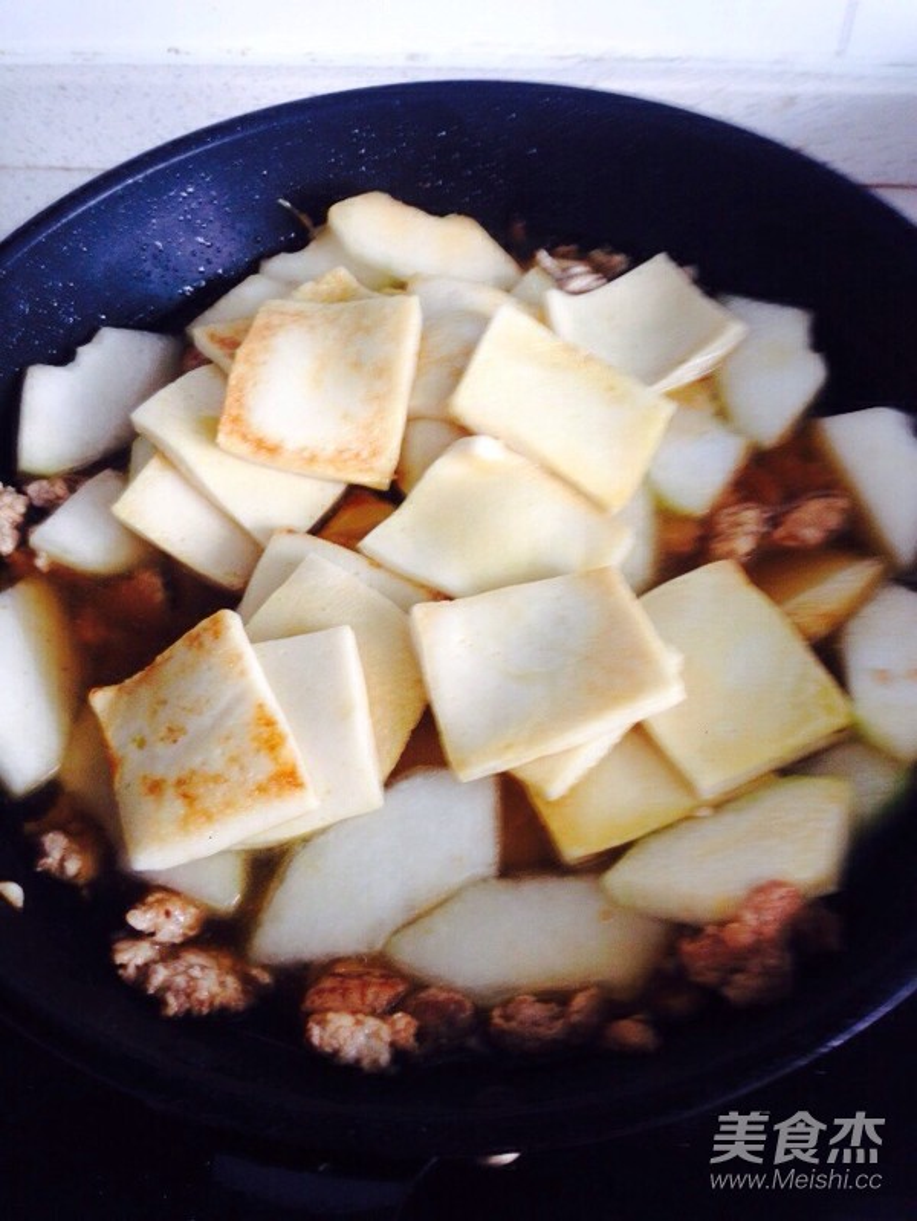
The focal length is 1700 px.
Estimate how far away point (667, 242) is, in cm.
56.0
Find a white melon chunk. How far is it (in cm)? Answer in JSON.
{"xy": [532, 940], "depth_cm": 44.3}
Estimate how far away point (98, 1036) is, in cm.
40.8
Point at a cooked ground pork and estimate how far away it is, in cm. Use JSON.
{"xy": [361, 1038], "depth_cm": 42.8}
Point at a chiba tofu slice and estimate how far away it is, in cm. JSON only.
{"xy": [540, 670], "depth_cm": 44.4}
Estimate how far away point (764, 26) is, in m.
0.558
